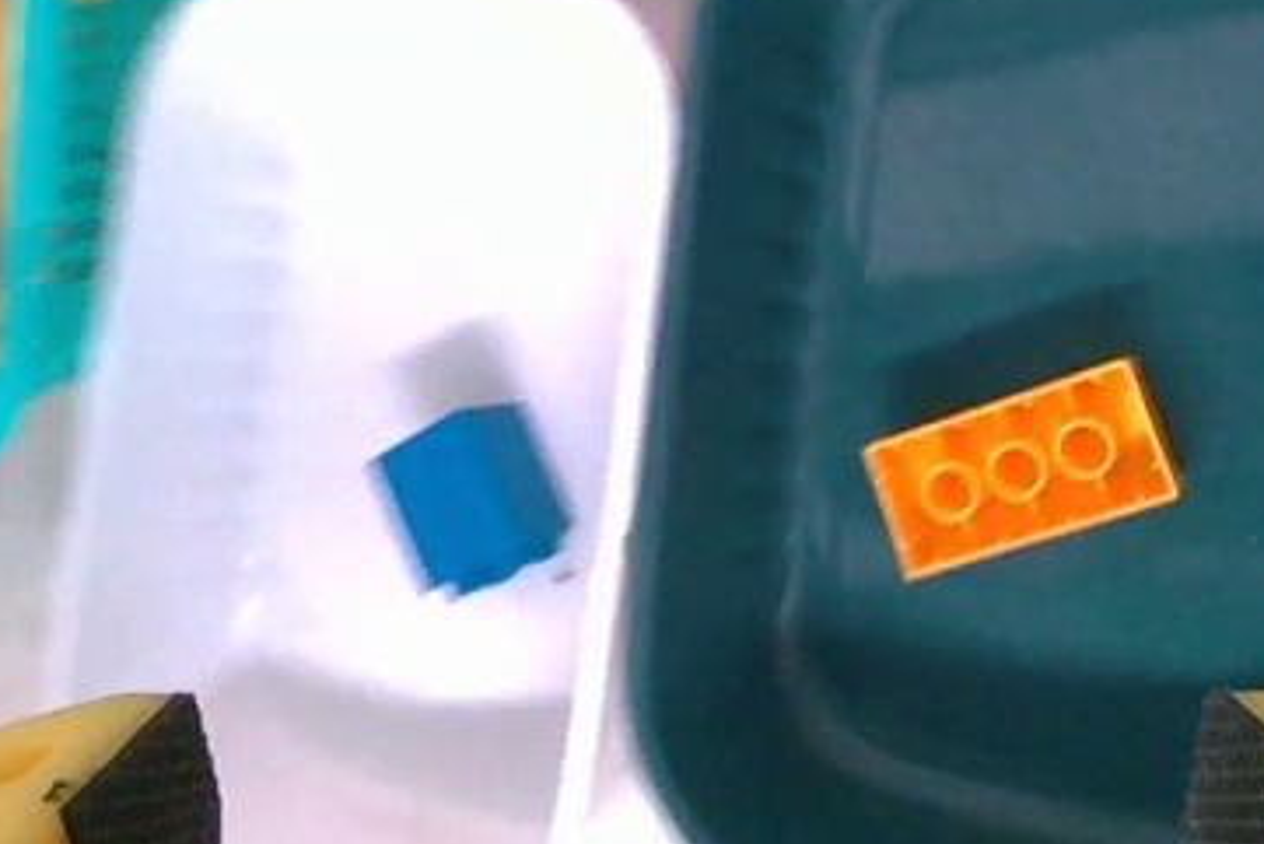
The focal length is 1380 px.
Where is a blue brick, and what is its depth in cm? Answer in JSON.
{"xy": [474, 499], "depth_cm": 35.6}
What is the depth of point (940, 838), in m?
0.323
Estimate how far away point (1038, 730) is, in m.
0.326
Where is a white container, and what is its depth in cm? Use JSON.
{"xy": [397, 176], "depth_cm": 41.0}
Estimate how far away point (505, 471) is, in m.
0.361
